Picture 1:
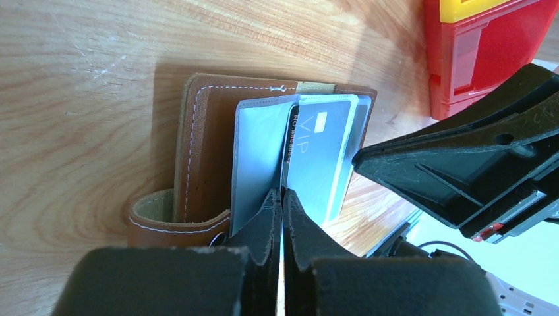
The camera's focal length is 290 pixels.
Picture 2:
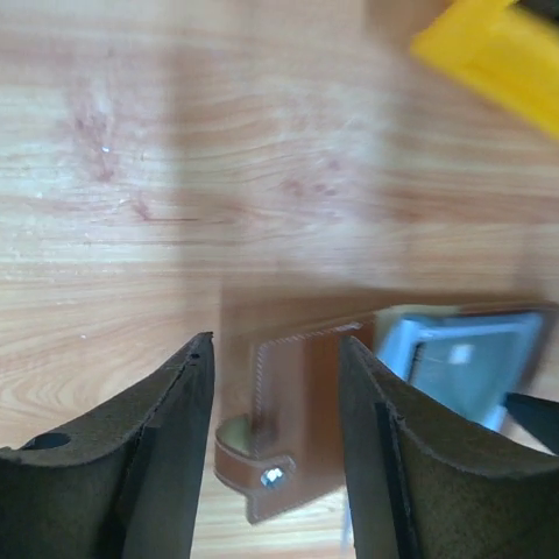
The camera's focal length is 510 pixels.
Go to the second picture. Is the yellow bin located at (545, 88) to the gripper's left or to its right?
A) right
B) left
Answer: A
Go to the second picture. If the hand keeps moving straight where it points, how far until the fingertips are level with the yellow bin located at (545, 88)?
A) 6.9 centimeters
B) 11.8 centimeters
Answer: A
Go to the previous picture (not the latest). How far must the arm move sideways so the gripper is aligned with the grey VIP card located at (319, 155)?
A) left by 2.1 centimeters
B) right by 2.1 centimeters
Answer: B
